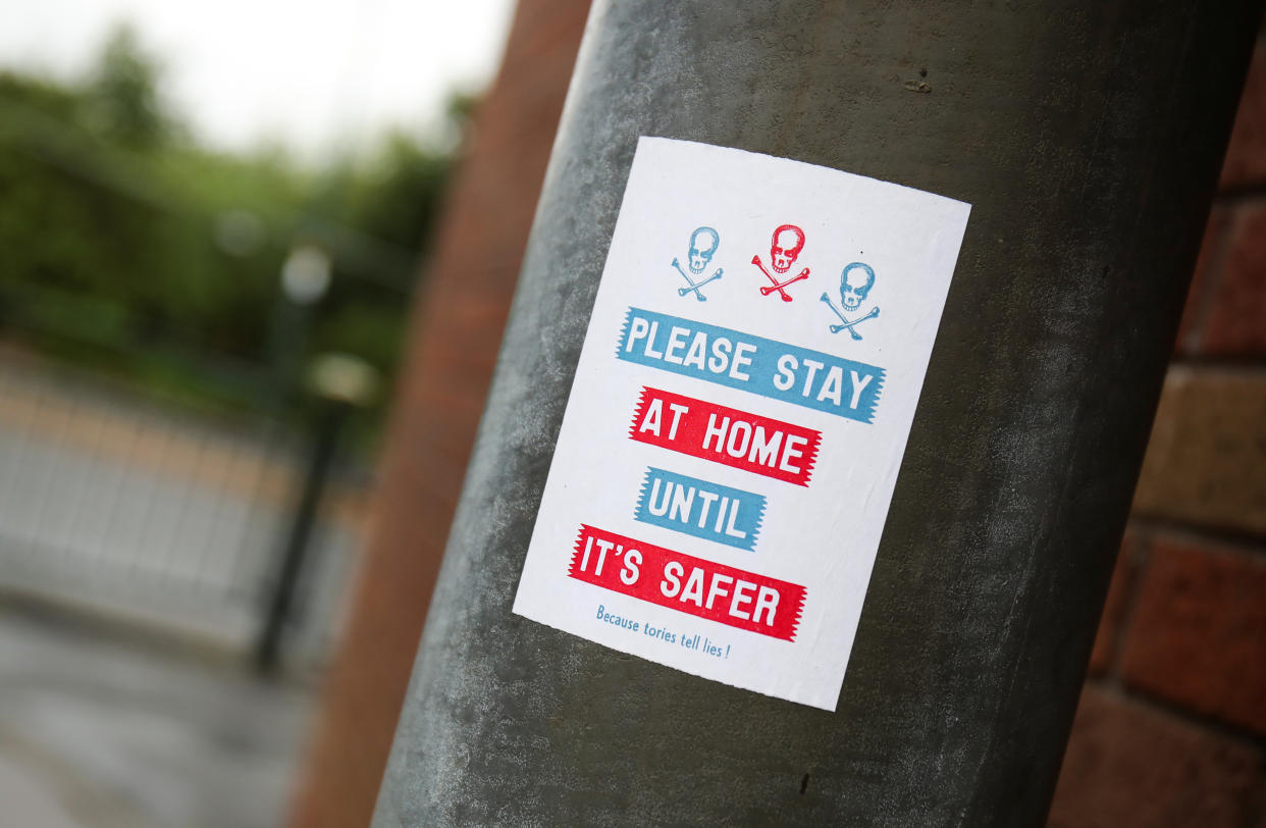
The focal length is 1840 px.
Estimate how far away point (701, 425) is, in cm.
50.7
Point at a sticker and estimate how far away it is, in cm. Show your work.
Location: (742, 417)
Edges: (671, 665), (808, 168)
Apparent span = sqrt((808 - 671)^2 + (665 - 168)^2) = 516 px
Physical span: about 14.2 cm
Distance = focal length * physical span / apparent span = 1840 * 14.2 / 516 = 50.6 cm
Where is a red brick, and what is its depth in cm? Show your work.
Location: (1204, 280)
Edges: (1183, 354), (1223, 205)
Apparent span = sqrt((1223 - 1183)^2 + (354 - 205)^2) = 154 px
Physical span: about 6.5 cm
Distance = focal length * physical span / apparent span = 1840 * 6.5 / 154 = 77.7 cm
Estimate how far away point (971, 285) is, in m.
0.507
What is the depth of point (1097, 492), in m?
0.525
